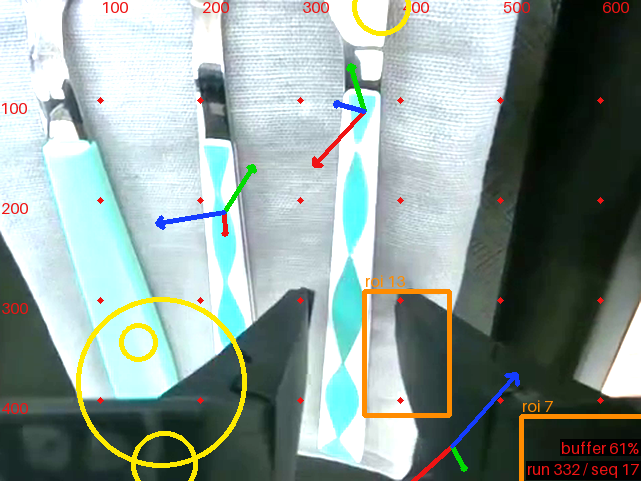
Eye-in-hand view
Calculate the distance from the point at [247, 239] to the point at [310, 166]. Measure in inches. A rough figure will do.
1 in
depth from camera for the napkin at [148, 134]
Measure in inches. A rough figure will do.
4 in
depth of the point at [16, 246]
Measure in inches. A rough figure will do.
4 in
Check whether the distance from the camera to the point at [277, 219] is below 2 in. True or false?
false
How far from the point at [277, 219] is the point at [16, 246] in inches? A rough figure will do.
3 in
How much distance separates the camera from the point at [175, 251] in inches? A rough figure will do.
5 in
